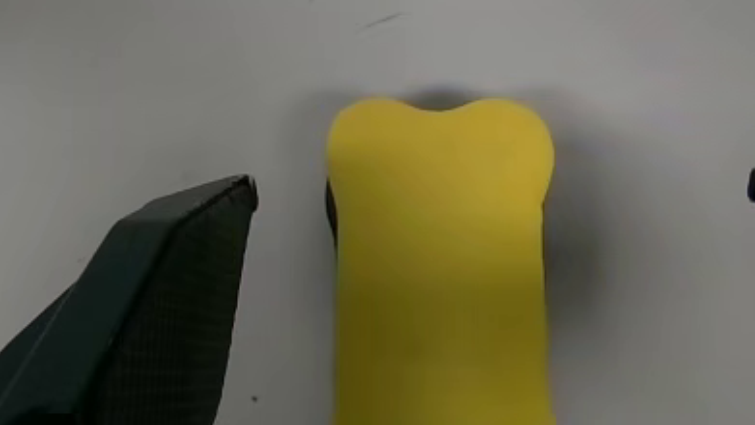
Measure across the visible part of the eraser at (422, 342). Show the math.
Actual size ≈ 3.2 cm
Opposite edges: (335, 342), (547, 342)
Size in pixels = 547 − 335 = 212 px
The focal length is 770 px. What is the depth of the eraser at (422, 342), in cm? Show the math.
Distance from the camera = focal length × actual size ÷ size in pixels = 770 × 3.2 ÷ 212 = 11.6 cm
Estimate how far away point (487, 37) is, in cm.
14.8
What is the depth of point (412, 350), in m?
0.11
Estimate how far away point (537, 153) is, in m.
0.12
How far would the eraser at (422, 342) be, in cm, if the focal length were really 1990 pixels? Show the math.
Distance from the camera = focal length × actual size ÷ size in pixels = 1990 × 3.2 ÷ 212 = 30.0 cm
